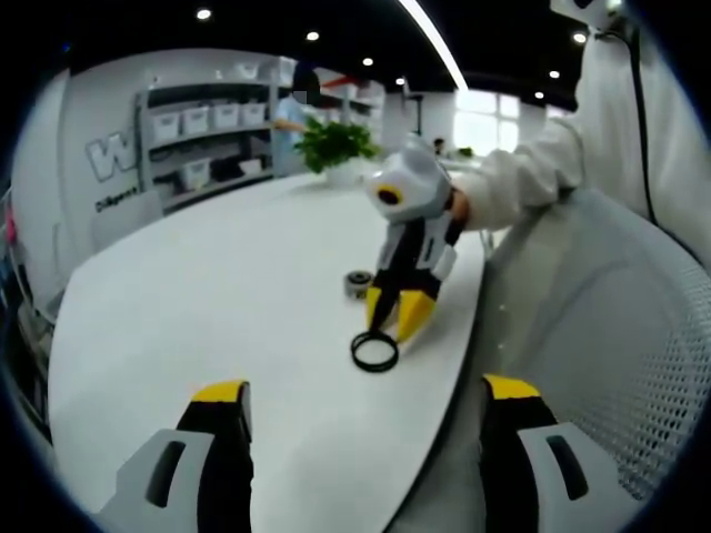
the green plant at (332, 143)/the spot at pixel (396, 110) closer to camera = the green plant at (332, 143)
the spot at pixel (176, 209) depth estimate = 1851mm
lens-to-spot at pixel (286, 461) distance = 125mm
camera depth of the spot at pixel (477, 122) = 3874mm
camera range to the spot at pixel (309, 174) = 1398mm
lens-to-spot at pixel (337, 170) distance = 909mm
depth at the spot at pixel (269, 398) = 173mm
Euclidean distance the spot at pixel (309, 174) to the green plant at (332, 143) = 629mm
